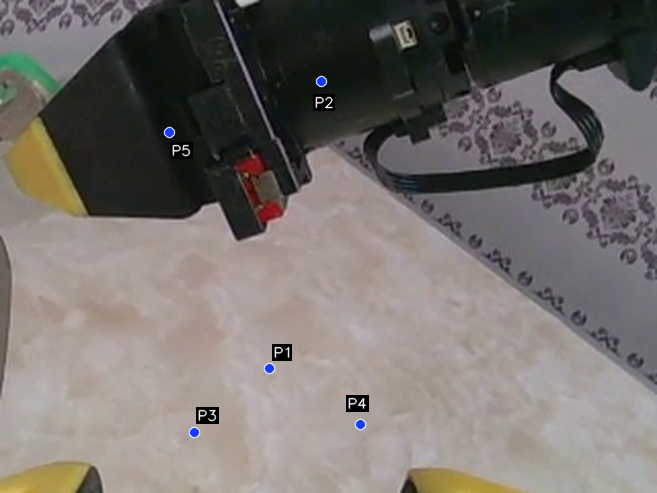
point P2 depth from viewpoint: 22.8 cm
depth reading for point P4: 50.7 cm
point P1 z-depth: 51.1 cm
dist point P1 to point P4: 6.5 cm
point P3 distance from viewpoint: 44.8 cm
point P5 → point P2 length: 5.0 cm
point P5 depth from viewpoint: 24.2 cm
